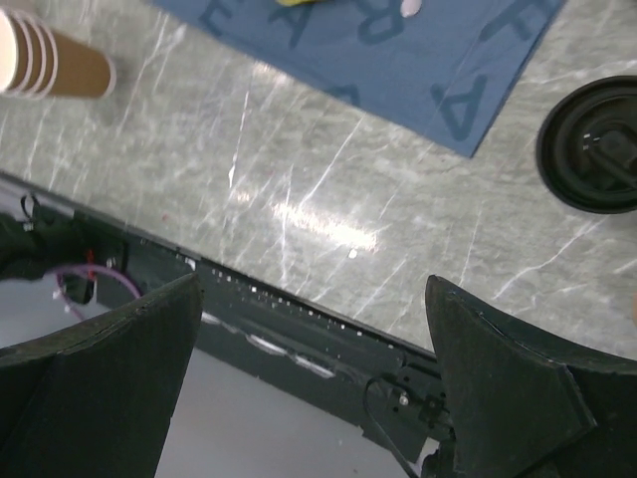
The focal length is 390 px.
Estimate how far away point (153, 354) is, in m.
0.108
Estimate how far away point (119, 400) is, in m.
0.091
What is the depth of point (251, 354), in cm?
50.2
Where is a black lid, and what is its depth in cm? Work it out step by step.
Location: (587, 138)
Opposite edges: (586, 85), (586, 210)
Size in the image = 210 - 85 = 125 px
Real size ≈ 8.3 cm
Depth = focal length · real size / size in the image = 390 · 8.3 / 125 = 25.9 cm
